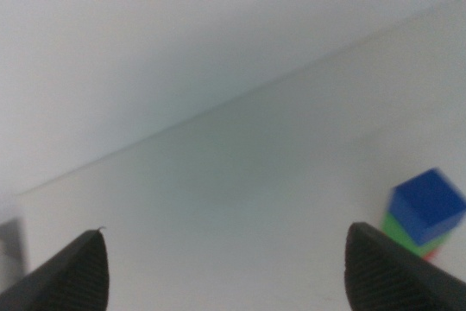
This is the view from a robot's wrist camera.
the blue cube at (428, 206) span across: 60 millimetres
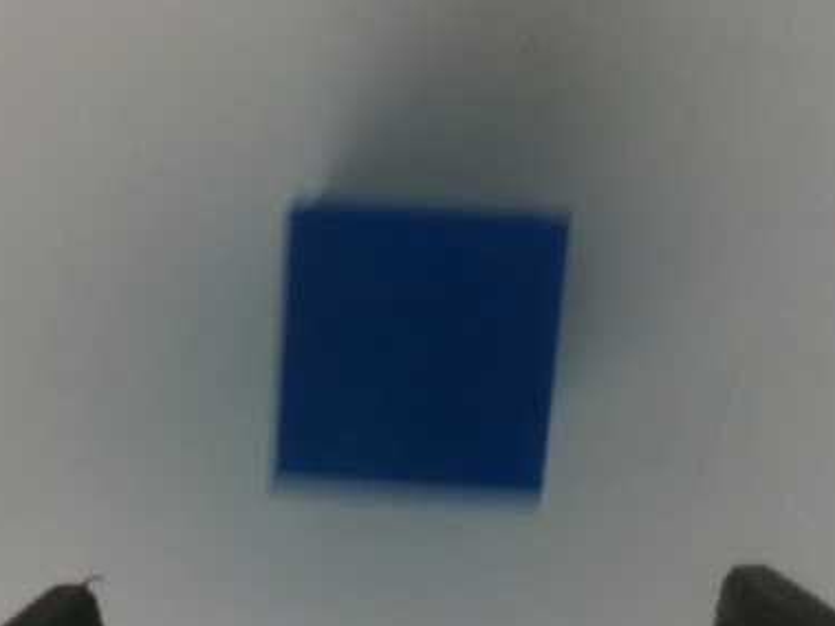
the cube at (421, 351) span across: 48 millimetres
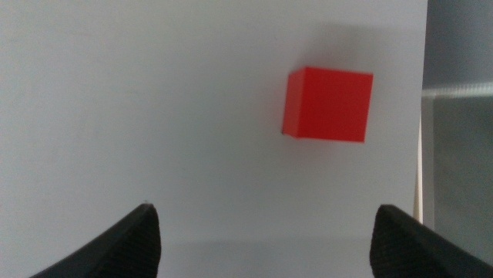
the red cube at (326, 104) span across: 65 millimetres
